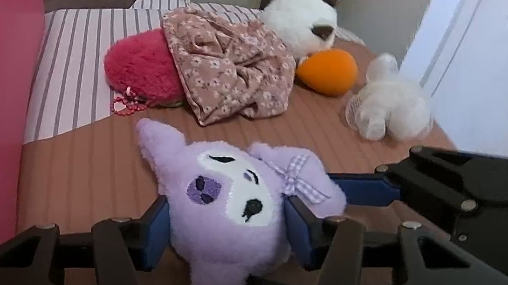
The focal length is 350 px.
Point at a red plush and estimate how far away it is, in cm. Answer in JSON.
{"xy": [140, 62], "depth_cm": 22.4}
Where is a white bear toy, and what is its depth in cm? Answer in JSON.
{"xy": [391, 104], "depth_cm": 24.4}
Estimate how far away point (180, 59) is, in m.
0.217
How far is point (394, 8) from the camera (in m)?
0.635
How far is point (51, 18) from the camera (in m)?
0.311
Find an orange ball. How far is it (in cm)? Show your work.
Pixel: (329, 72)
Endpoints: (307, 58), (354, 84)
Apparent size = √((354 - 307)² + (84 - 58)²) = 54 px
Real size ≈ 4.5 cm
Distance from the camera = focal length · real size / apparent size = 350 · 4.5 / 54 = 29.2 cm
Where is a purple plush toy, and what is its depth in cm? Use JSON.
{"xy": [223, 194], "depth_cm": 14.2}
